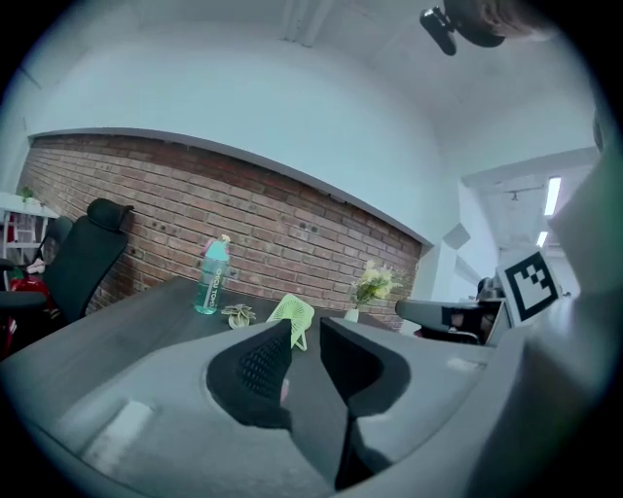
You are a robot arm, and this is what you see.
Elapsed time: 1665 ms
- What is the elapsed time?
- The elapsed time is 1665 ms.
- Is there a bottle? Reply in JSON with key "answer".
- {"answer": "yes"}
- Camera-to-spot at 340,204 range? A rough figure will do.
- From the look of it, the spot at 340,204 is 35 inches from the camera.
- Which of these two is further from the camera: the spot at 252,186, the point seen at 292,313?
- Between the spot at 252,186 and the point seen at 292,313, the object deeper in the scene is the spot at 252,186.
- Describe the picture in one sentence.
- A wide fisheye view shows black gripper fingers over a dark tabletop with a teal bottle, a light green perforated object and flowers, in front of a wall and beside a black office chair.
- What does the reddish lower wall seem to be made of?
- Brick
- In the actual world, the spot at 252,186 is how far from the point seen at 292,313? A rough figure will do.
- The 3D distance between the spot at 252,186 and the point seen at 292,313 comes to 26 inches.
